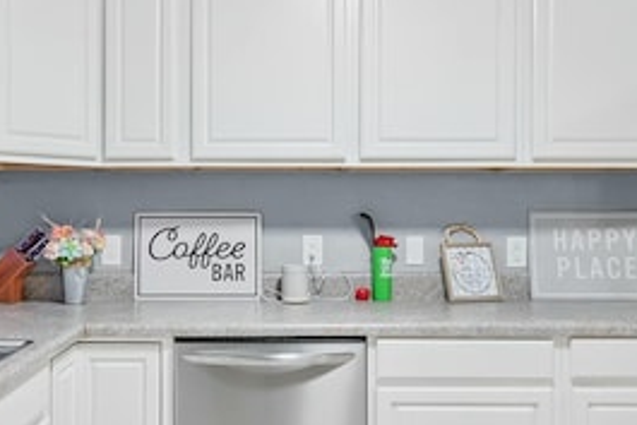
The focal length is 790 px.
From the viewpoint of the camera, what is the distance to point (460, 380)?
98.3 inches

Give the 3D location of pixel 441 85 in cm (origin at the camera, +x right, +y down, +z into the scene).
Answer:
(42, -44, 282)

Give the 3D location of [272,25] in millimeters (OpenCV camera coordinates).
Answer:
(-167, -654, 2781)

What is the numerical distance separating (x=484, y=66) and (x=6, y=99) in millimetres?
1623

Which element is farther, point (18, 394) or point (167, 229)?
point (167, 229)

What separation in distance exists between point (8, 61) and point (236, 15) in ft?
2.60

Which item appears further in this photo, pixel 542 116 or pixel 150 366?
pixel 542 116

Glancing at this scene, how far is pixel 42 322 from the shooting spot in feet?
7.95

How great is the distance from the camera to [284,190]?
10.2 feet

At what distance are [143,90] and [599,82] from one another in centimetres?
159

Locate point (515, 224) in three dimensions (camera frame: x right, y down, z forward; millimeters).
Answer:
(757, 49, 3172)

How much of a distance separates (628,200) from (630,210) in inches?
1.5

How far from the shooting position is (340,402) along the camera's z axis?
2.44 metres

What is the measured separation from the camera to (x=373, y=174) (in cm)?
310

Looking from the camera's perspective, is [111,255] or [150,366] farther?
[111,255]

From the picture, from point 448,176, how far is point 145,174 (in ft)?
3.87

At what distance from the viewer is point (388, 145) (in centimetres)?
281

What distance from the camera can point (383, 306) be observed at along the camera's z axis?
2882mm

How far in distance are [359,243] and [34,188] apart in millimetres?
1290

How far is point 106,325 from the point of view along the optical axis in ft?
7.88

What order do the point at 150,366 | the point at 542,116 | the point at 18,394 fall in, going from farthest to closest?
1. the point at 542,116
2. the point at 150,366
3. the point at 18,394

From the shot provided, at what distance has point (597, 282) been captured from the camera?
3142 millimetres

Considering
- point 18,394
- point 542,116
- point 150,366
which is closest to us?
point 18,394
